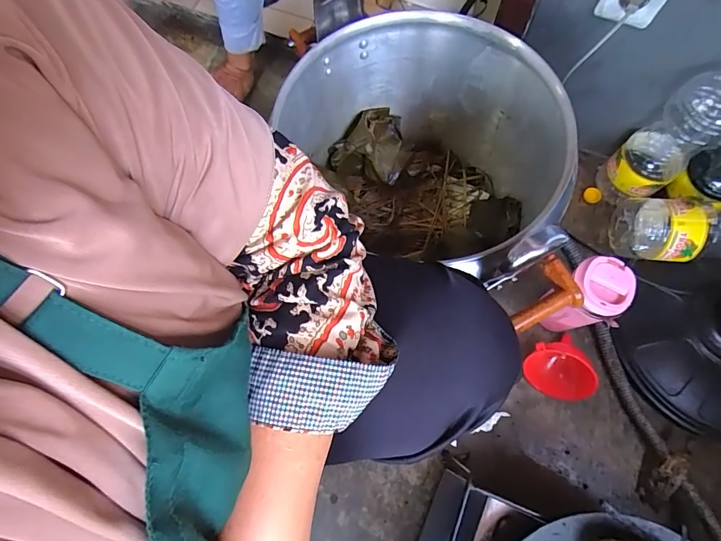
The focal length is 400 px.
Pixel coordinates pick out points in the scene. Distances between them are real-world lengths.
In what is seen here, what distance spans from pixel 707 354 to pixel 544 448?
1.046ft

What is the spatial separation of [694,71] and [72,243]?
0.848m

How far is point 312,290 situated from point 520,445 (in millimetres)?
585

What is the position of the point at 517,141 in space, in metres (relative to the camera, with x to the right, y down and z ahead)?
(0.256, -0.209, 0.646)

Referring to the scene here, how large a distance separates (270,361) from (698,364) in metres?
0.767

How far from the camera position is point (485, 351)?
0.294 metres

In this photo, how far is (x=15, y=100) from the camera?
128 millimetres

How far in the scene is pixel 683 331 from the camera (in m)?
0.685

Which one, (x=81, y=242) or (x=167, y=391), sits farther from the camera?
(x=167, y=391)

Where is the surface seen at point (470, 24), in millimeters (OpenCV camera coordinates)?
(142, -319, 517)

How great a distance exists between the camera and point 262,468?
0.238 metres

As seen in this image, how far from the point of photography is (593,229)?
789 millimetres

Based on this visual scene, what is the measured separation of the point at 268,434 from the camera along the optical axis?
0.243m

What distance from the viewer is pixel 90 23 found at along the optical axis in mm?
160

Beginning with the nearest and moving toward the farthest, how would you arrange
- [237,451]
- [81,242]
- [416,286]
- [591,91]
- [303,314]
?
[81,242] < [237,451] < [303,314] < [416,286] < [591,91]

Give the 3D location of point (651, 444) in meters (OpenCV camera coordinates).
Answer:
(0.475, 0.284, 0.649)

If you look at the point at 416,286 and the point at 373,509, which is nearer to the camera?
the point at 416,286

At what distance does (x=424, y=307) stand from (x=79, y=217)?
0.745ft

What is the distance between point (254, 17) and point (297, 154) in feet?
2.314

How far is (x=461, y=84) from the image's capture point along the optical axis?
2.069ft

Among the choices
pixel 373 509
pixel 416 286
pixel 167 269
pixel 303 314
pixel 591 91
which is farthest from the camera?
pixel 591 91

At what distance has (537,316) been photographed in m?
0.441

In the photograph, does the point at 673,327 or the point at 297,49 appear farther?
the point at 673,327
